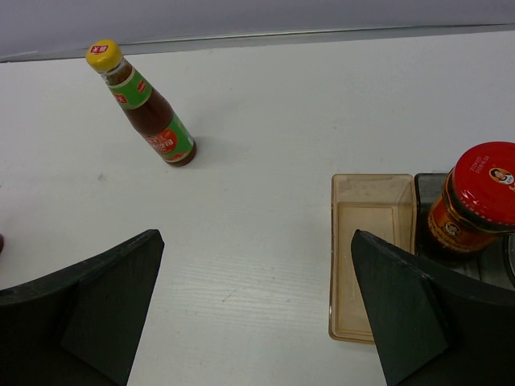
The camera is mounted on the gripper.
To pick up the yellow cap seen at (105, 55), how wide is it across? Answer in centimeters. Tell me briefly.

Probably around 3.3 cm.

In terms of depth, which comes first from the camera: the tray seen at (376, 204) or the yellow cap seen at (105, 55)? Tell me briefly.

The yellow cap is the nearer one.

